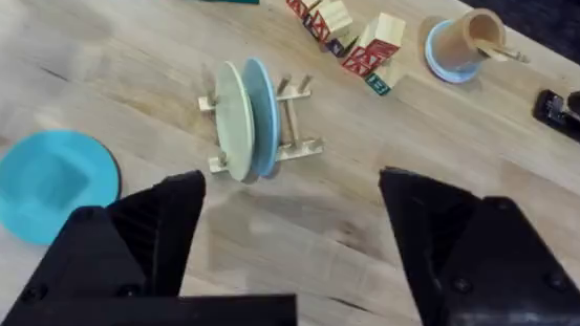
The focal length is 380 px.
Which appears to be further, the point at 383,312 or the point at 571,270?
the point at 571,270

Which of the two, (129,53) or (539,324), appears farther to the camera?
(129,53)

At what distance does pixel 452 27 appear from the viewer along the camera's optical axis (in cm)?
44.5

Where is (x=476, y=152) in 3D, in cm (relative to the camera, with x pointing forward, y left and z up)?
(49.0, -23.9, 1.4)

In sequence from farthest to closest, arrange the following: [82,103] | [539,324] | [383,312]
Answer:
[383,312], [82,103], [539,324]

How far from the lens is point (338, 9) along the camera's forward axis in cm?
41.0

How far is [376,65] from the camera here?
43.4 cm

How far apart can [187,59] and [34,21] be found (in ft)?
0.531

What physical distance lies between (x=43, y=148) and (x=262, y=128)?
0.227 m

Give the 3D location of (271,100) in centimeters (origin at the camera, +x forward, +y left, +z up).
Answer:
(32.5, 1.6, 5.4)

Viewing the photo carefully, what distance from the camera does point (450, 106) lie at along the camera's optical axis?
490 mm

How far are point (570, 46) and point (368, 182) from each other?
174.2cm

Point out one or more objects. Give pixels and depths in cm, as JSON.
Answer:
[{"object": "wooden cup", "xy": [470, 41], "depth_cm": 42.4}, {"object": "pale light-blue plate", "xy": [262, 115], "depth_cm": 34.3}, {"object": "teal plate", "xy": [55, 182], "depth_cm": 38.4}, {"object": "cream plate", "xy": [229, 121], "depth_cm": 36.7}, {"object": "dish rack", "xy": [296, 149], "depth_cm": 42.6}]

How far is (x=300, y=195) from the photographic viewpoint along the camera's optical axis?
1.437 feet

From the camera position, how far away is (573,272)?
1.633 feet

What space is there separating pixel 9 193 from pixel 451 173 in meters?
0.487

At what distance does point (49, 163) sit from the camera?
385 mm

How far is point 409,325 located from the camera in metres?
0.446
